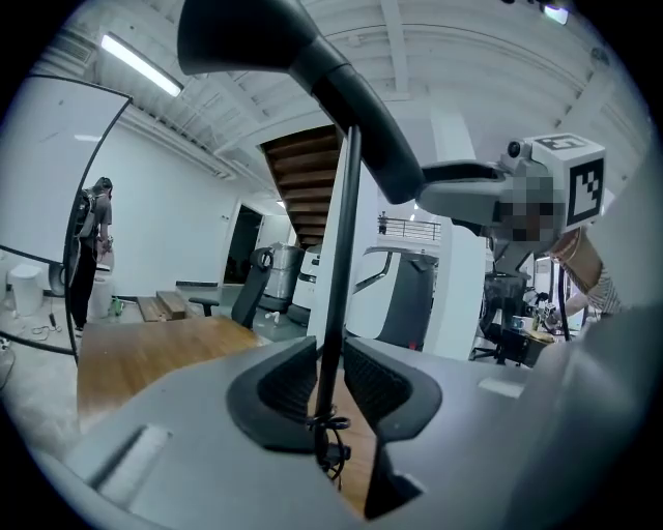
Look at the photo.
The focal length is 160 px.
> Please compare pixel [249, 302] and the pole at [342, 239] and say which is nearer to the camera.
the pole at [342, 239]
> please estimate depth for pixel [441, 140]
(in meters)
~0.85 m
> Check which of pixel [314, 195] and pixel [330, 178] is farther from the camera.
pixel [314, 195]
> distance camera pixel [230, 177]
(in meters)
~2.60 m
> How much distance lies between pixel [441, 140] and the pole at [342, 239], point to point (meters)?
~1.42 m
